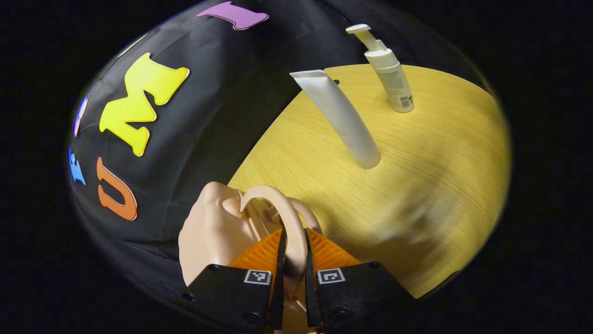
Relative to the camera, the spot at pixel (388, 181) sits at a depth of 18 centimeters.
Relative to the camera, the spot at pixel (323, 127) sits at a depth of 32 centimeters.
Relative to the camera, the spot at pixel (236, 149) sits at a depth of 43 centimeters.
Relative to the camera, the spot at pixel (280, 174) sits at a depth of 35 centimeters.
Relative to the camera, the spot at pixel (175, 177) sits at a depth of 36 centimeters.
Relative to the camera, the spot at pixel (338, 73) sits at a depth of 39 centimeters.
